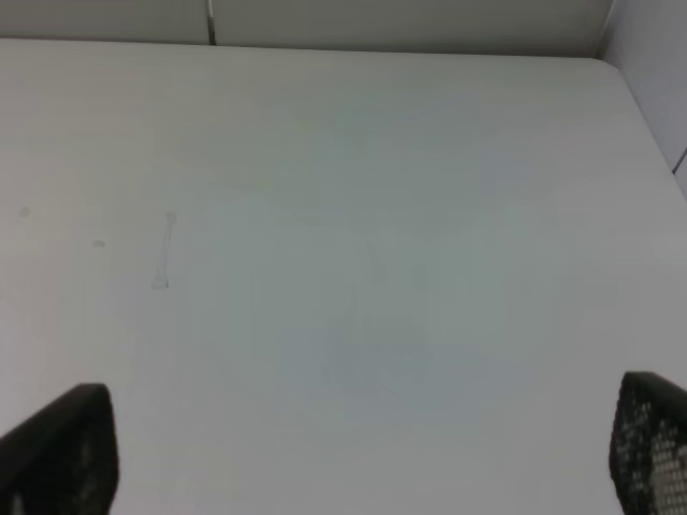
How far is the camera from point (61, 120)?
557 millimetres

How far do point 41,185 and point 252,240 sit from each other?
0.561 feet

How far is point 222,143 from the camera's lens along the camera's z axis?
55.3 centimetres

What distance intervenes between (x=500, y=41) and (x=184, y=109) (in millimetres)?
321

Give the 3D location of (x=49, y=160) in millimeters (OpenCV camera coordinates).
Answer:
(-235, -77, 525)

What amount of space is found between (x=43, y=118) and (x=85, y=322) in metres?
0.219

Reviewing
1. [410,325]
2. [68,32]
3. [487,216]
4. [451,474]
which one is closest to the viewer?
[451,474]

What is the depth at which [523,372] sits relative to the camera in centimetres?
43.0

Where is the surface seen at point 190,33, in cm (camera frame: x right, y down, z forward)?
(-15.0, -21.7, 63.8)

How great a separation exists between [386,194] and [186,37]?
27.4cm

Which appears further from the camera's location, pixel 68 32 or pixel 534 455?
pixel 68 32

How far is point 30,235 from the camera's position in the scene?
47.5 cm

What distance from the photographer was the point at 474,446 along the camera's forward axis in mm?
395

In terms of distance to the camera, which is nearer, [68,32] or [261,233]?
[261,233]

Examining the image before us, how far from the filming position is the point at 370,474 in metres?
0.380

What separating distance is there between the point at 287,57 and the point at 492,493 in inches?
17.47

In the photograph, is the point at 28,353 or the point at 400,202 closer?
the point at 28,353

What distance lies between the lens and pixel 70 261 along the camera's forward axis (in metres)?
0.463

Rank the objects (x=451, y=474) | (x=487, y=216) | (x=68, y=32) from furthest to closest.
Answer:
(x=68, y=32), (x=487, y=216), (x=451, y=474)

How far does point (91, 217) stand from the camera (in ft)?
1.605

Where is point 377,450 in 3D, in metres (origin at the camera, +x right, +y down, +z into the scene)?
(0.019, 0.115, 0.390)

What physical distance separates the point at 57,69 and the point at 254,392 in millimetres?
381

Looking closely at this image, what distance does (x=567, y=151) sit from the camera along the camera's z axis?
0.575 metres
